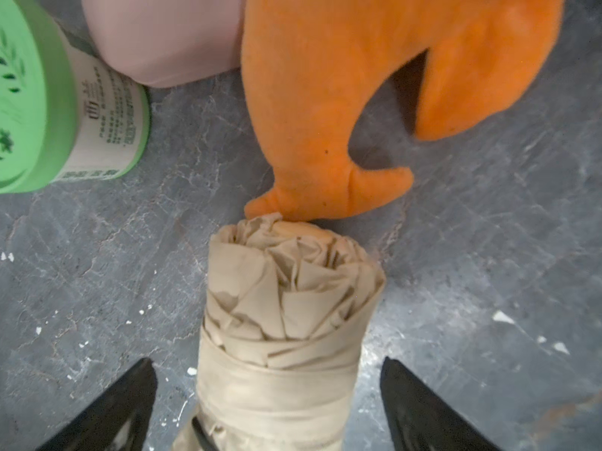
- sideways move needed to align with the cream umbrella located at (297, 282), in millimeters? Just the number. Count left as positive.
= -7
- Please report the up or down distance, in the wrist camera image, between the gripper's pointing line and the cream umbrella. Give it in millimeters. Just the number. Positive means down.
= -38
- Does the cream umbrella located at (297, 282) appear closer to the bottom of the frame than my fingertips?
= no
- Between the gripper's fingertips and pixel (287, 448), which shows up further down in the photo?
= pixel (287, 448)
